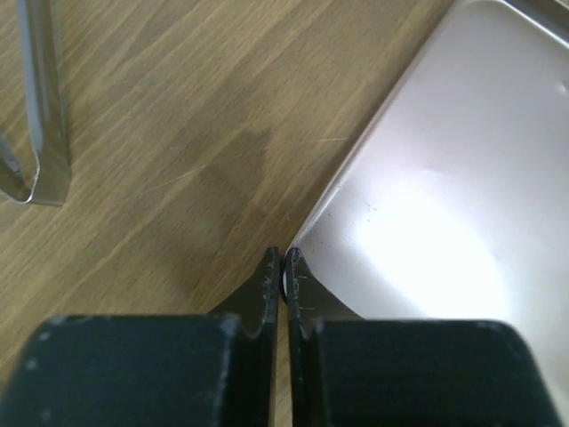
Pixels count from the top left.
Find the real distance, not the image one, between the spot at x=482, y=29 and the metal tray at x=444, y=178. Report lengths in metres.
0.075
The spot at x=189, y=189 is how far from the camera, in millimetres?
154
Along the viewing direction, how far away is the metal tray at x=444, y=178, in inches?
6.4
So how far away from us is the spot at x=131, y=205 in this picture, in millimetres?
152
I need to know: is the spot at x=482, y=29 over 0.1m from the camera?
yes
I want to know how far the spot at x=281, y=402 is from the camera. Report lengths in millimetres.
149
